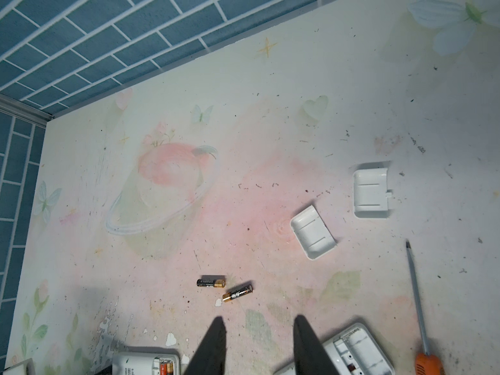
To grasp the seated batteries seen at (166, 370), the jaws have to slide left.
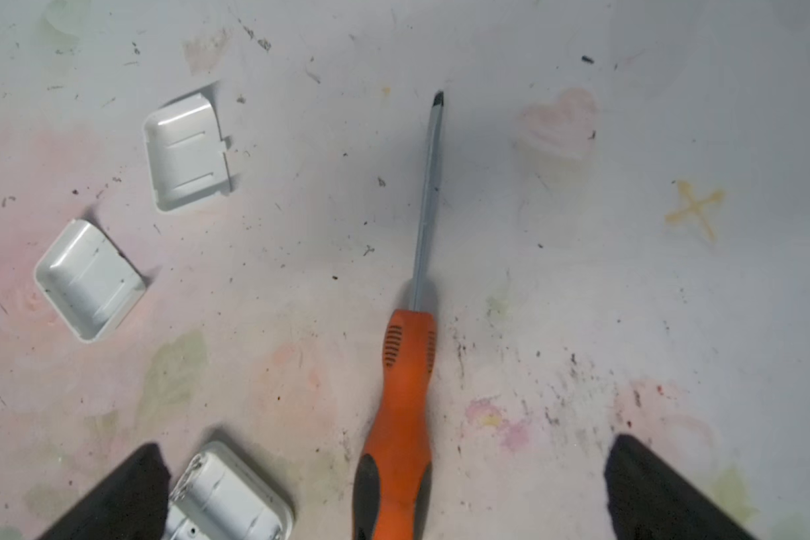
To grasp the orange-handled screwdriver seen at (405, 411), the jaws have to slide right.
